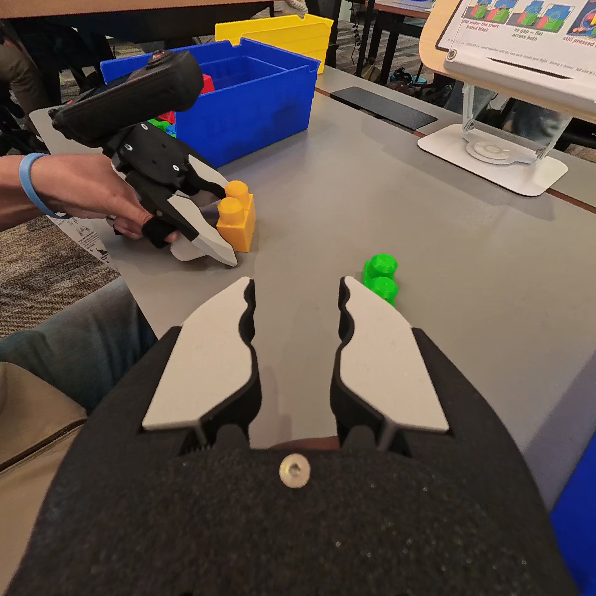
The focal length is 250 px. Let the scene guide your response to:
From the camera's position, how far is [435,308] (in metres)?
0.27

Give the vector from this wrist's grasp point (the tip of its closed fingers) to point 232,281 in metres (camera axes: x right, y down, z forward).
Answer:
(-0.073, -0.009, 0.138)

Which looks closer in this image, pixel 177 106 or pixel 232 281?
pixel 177 106

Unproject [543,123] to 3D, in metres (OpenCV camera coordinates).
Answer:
(1.200, -0.854, 1.223)

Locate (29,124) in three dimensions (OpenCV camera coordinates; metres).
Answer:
(-1.709, -1.104, 1.589)

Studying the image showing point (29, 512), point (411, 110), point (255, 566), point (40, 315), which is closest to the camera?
point (255, 566)

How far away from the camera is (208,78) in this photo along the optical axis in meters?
0.46

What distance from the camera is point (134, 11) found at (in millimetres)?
549

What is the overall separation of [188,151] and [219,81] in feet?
1.21

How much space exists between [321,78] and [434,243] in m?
0.67

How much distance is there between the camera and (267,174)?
0.41 meters

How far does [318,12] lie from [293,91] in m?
1.27

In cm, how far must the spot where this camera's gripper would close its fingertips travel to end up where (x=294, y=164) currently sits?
35.9

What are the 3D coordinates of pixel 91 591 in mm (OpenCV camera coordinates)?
(-30, 42, 36)

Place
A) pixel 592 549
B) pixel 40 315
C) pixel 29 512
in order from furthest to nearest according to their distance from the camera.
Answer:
pixel 40 315, pixel 29 512, pixel 592 549

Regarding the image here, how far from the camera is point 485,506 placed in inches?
1.88

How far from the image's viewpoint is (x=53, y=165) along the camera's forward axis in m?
0.23

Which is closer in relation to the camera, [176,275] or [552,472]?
[552,472]

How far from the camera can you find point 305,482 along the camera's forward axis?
0.161 ft

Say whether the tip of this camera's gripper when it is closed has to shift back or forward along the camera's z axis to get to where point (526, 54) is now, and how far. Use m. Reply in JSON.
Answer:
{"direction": "forward", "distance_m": 0.174}

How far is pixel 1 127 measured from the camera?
1503 millimetres

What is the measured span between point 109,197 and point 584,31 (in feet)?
1.82

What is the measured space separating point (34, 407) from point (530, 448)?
502 millimetres

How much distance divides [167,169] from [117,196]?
5.5 centimetres

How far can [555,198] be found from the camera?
1.294 feet

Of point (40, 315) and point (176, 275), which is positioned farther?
point (40, 315)

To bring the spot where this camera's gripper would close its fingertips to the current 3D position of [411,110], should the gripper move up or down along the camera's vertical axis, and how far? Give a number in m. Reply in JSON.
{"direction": "up", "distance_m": 0.429}
